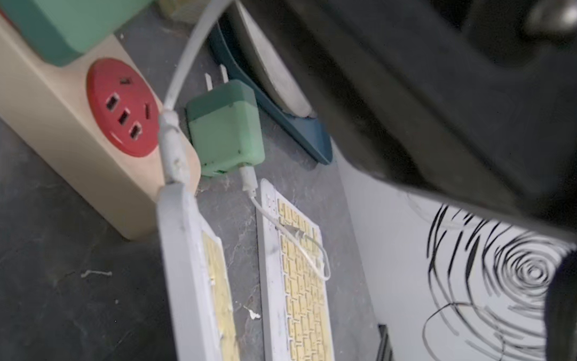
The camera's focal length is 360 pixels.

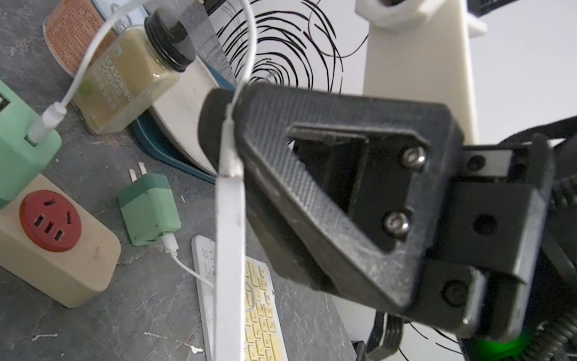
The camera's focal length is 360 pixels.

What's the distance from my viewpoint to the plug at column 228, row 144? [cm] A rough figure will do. Roughly 9 centimeters.
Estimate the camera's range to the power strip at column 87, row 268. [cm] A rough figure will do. That's 19 centimeters.
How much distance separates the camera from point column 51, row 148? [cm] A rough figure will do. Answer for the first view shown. I'd say 12 centimeters.
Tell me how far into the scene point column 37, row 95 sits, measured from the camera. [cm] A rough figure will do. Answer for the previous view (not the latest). Roughly 11 centimeters.
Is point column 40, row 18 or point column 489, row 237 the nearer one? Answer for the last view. That's point column 489, row 237.
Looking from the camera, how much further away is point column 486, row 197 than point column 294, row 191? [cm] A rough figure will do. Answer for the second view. It's 3 centimeters farther away.
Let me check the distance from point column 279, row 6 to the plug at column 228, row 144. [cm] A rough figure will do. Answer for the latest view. About 74 centimeters apart.
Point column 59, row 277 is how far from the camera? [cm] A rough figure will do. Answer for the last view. About 18 centimeters.
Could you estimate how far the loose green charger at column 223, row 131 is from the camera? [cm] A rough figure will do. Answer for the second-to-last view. Depth: 22 centimeters.
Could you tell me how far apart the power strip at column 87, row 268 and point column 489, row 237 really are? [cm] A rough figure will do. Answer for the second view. About 20 centimeters apart.
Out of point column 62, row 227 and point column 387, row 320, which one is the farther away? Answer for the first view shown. The more distant is point column 387, row 320.
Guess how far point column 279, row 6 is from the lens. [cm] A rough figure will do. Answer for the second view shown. 76 centimeters, roughly.
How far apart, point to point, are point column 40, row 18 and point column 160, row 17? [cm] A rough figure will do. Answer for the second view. Approximately 13 centimeters.
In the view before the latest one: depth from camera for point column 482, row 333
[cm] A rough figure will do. Point column 482, row 333 sits about 64 centimeters away.
